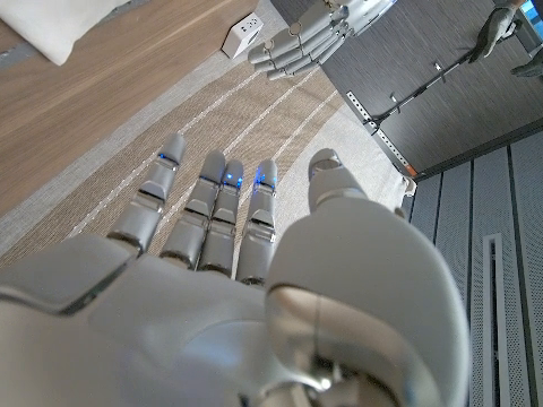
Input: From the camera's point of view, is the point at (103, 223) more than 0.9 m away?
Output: no
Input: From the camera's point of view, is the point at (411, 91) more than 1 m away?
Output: yes
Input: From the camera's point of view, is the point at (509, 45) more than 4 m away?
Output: no
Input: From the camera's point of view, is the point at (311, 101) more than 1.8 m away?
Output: no
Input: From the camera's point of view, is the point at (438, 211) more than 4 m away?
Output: no
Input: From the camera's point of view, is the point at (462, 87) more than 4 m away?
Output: no
